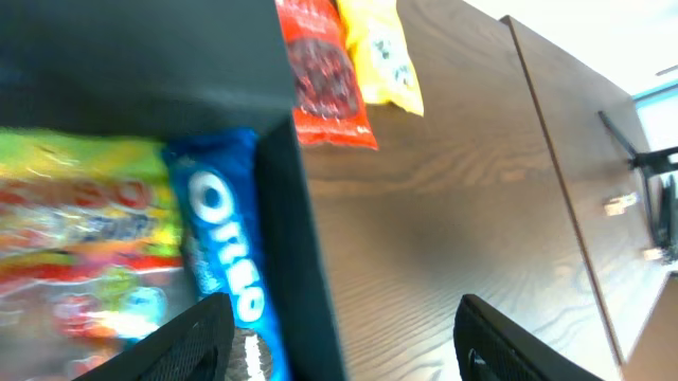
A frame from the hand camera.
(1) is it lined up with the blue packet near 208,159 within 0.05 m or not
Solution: no
